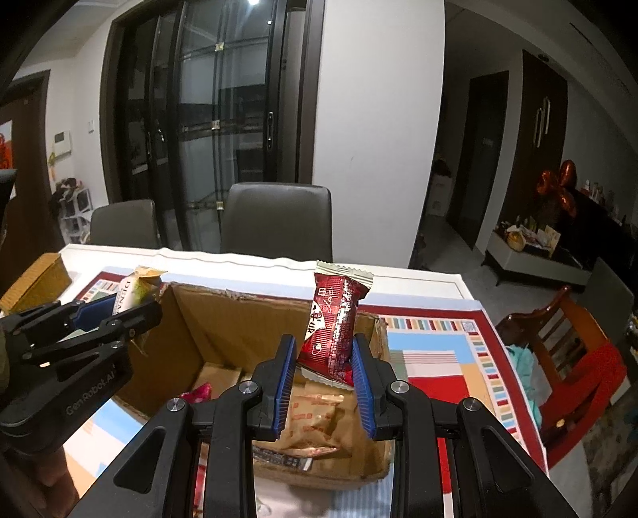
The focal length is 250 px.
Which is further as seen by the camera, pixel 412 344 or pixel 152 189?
pixel 152 189

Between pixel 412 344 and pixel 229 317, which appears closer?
pixel 229 317

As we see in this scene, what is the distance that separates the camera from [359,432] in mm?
228

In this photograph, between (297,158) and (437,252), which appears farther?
(437,252)

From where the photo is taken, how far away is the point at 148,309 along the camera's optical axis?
0.440 ft

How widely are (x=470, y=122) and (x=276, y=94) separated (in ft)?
8.749

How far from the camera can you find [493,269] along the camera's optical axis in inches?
79.64

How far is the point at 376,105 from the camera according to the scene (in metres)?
0.940

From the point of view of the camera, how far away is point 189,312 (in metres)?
0.260

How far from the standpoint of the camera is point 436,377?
0.331 m

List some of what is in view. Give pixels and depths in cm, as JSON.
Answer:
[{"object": "red packet", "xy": [333, 327], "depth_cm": 11.3}]

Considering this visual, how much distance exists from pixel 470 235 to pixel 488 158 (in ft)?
3.104

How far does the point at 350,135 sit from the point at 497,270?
1.864m

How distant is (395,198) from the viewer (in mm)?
1200

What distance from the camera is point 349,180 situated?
1.170 metres

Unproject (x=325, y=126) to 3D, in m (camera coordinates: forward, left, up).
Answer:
(1.022, -0.015, 0.707)

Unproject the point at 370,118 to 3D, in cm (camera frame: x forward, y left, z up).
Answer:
(98.3, -22.6, 73.6)

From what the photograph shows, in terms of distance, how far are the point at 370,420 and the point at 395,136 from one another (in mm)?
1233
